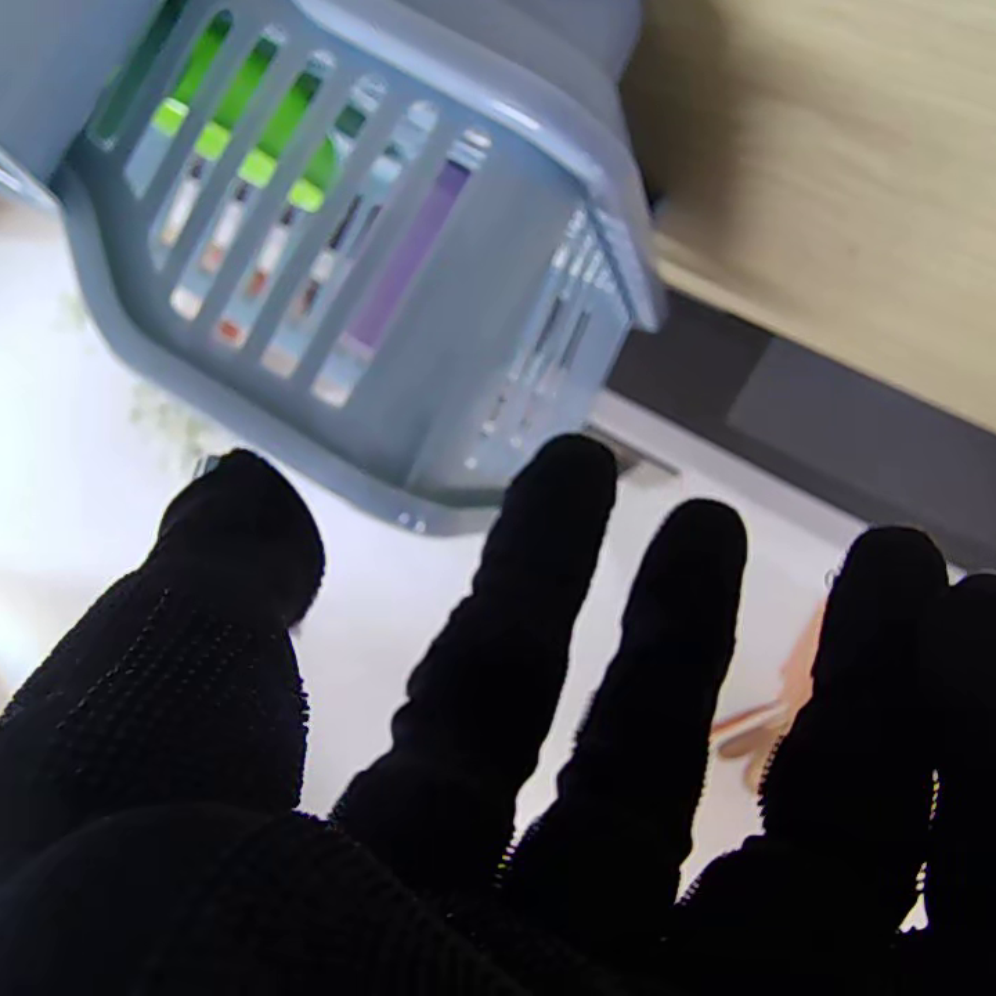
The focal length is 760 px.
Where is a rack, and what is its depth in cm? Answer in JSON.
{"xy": [458, 278], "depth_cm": 24.4}
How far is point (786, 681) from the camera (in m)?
0.574
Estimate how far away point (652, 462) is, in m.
0.634
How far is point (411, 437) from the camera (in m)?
0.244
